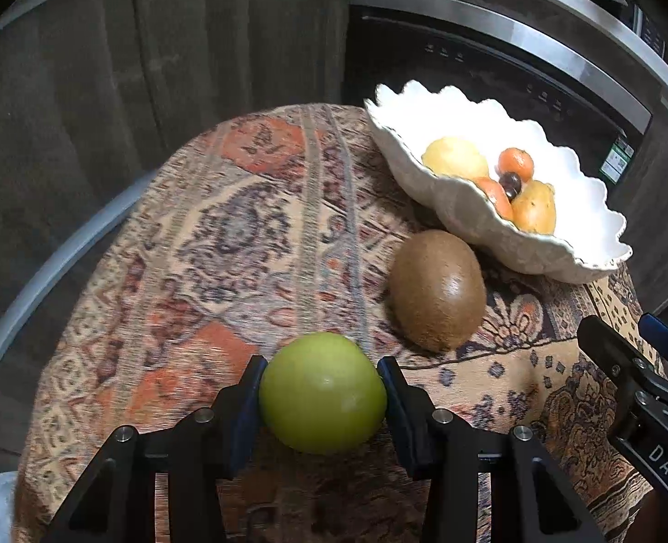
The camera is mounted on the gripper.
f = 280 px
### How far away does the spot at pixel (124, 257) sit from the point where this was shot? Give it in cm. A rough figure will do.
17 centimetres

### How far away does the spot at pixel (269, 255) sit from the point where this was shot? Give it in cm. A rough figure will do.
18 centimetres

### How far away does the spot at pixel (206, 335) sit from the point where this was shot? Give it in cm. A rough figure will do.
14 centimetres

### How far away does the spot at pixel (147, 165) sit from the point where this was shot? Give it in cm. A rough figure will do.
31 centimetres

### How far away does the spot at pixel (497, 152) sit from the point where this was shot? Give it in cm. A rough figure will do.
29 centimetres

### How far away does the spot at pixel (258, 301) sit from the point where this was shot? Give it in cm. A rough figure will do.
16 centimetres

